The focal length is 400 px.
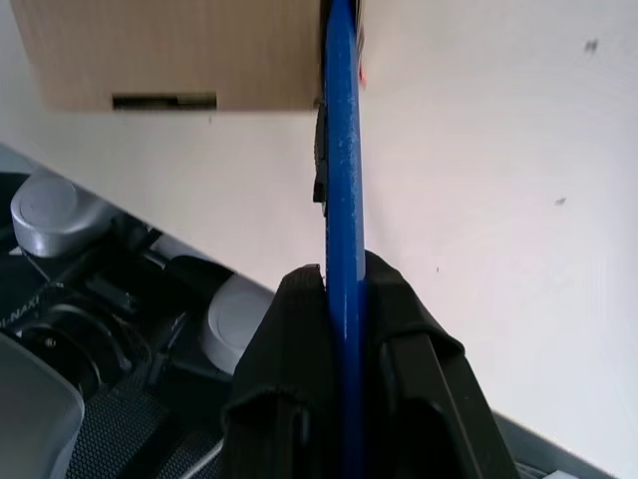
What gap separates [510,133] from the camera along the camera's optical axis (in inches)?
6.33

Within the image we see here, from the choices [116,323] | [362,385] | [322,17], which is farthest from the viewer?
[116,323]

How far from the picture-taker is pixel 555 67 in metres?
0.146

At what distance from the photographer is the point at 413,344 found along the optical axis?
61 mm

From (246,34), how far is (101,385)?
0.989ft

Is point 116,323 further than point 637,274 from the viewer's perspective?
Yes

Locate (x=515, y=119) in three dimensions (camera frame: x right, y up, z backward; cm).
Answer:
(8.2, 4.8, -15.8)

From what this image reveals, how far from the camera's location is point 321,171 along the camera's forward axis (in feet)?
0.273

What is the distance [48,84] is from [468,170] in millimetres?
156

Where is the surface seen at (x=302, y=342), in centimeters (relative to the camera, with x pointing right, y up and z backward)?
(-0.2, -1.6, -6.2)

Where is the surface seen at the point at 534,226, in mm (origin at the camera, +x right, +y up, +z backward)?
(99, 6, -174)

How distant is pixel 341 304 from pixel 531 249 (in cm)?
14.5

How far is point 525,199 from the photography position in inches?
6.73

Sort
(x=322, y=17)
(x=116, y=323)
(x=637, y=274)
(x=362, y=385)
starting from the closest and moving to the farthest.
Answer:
(x=362, y=385), (x=322, y=17), (x=637, y=274), (x=116, y=323)

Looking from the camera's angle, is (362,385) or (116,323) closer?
(362,385)

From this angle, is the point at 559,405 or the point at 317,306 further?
the point at 559,405

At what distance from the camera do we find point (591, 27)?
13.7cm

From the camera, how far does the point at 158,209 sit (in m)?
0.232

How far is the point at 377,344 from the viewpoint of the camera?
62 mm

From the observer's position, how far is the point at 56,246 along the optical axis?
1.149ft

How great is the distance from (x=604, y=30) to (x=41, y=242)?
0.410 m

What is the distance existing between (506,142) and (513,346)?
0.339 feet
